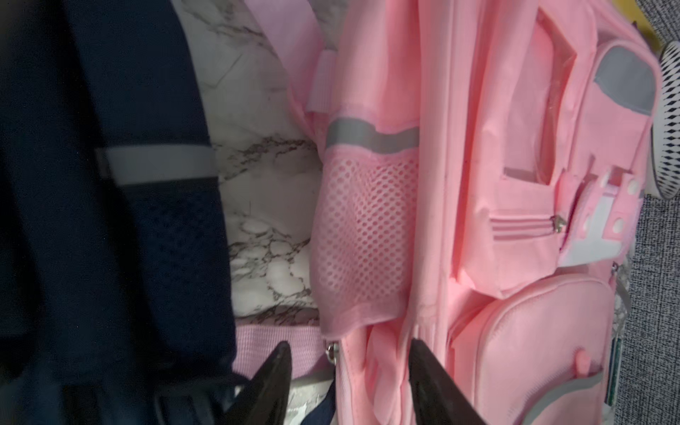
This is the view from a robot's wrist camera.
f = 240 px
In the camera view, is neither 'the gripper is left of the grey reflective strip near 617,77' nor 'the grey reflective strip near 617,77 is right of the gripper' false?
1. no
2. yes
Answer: 2
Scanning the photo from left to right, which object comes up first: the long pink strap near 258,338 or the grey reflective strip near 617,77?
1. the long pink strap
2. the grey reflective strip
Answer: 1
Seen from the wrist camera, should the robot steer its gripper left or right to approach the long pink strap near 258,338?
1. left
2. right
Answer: 1
